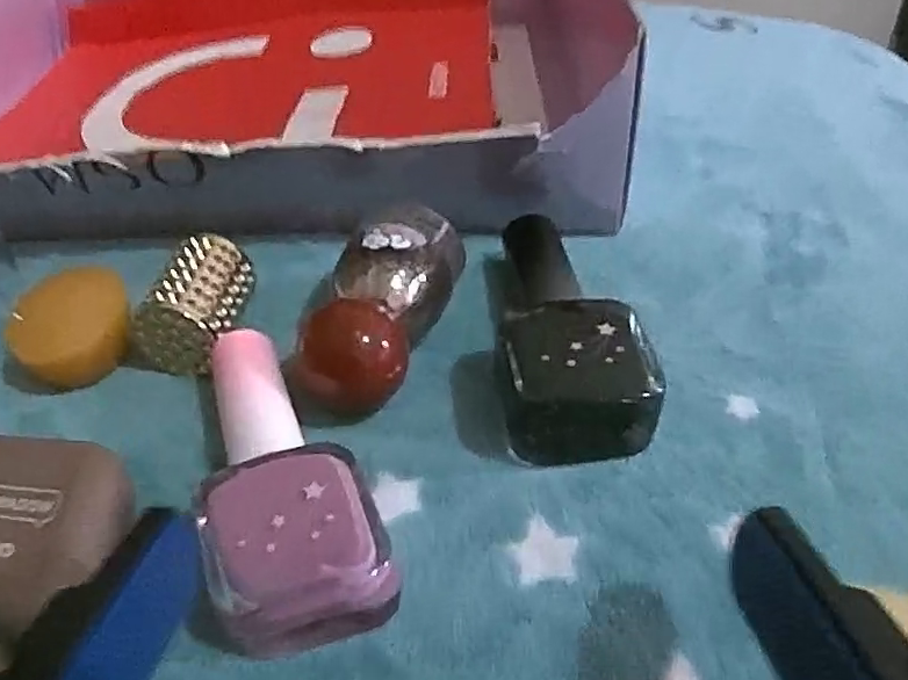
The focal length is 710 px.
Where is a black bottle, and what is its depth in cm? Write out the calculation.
Position in the image: (576, 367)
Endpoints: (496, 345), (645, 332)
Size in pixels = √((645 - 496)² + (345 - 332)²) = 150 px
True size ≈ 3.4 cm
Distance from the camera = focal length × true size / size in pixels = 710 × 3.4 / 150 = 16.1 cm
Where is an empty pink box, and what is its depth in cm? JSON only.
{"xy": [228, 71], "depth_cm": 32.8}
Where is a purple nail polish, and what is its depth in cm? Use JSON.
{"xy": [292, 523], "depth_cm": 12.4}
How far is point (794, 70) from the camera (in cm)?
34.3
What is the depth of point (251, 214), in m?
0.212
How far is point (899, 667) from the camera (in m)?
0.062
